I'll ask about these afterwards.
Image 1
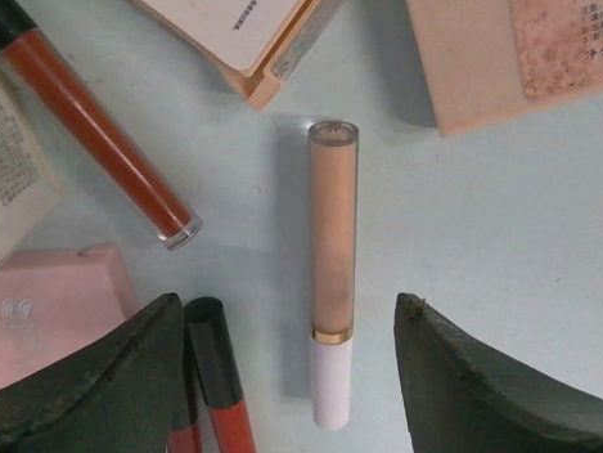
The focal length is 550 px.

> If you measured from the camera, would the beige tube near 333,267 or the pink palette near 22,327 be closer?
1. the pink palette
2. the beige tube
2.
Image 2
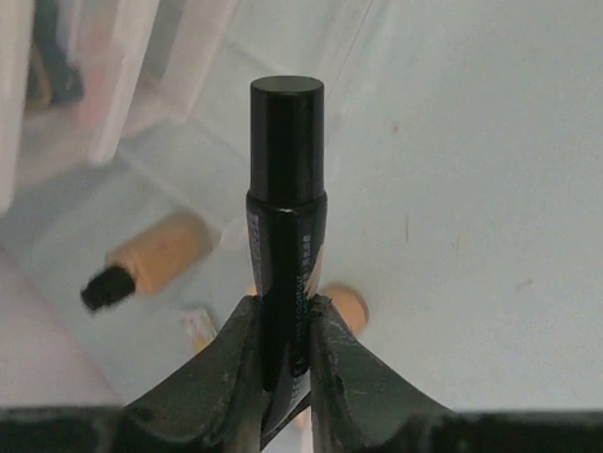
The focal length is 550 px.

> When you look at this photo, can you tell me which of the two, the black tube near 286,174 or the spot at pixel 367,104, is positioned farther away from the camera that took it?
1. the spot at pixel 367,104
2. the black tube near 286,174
1.
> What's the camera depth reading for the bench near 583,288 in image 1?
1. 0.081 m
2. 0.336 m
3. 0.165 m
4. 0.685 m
3.
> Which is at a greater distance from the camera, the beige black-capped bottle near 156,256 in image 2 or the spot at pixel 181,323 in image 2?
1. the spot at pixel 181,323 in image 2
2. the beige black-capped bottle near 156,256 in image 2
1.
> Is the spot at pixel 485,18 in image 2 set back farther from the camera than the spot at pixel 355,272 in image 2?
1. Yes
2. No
2.
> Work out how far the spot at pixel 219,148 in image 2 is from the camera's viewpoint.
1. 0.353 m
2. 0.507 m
1.
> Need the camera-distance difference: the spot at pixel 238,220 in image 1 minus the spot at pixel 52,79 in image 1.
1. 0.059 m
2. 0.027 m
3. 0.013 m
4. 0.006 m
2.
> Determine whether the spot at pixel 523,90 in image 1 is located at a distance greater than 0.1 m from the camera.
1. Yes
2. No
1.
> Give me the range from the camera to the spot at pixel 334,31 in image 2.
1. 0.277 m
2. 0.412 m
1.
